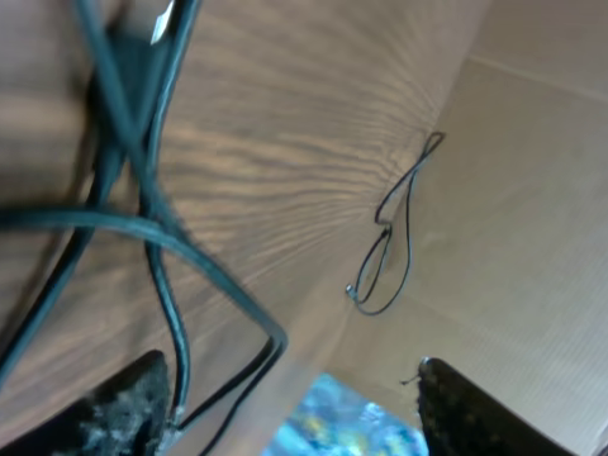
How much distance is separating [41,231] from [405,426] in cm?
80.3

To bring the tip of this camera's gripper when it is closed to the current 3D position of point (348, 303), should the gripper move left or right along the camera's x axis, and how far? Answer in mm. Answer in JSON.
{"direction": "right", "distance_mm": 71}

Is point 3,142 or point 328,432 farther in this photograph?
point 328,432

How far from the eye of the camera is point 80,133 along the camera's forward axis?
0.316ft

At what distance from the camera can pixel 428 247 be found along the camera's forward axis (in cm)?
67.9

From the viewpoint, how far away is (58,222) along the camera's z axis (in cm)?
9.8

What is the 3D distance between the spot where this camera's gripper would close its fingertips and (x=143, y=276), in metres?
0.074

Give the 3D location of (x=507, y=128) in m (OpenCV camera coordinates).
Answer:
(0.300, -0.147, 0.608)

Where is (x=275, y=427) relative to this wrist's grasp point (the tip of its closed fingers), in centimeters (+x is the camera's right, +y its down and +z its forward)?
(-3.5, 22.8, 44.2)

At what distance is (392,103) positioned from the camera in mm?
341

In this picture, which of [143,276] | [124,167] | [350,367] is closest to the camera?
[124,167]

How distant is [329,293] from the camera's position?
0.459m

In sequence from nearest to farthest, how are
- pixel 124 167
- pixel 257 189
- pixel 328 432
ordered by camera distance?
pixel 124 167 → pixel 257 189 → pixel 328 432

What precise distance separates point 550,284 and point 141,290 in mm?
642

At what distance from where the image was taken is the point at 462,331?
0.680 meters

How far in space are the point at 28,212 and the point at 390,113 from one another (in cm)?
30.8

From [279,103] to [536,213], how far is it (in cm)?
56.4

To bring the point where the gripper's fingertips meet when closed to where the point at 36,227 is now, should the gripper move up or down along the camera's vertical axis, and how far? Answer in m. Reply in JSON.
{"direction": "up", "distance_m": 0.034}

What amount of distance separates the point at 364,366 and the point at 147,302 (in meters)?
0.670

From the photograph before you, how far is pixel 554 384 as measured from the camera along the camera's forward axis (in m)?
0.640

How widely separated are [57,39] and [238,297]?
0.165m

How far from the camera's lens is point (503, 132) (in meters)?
0.611

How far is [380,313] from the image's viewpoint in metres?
0.729

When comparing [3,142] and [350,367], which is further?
[350,367]

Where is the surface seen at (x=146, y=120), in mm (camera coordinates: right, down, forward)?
(-41, -28, 108)

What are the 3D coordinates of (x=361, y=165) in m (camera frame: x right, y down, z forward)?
(0.047, -0.052, 0.340)
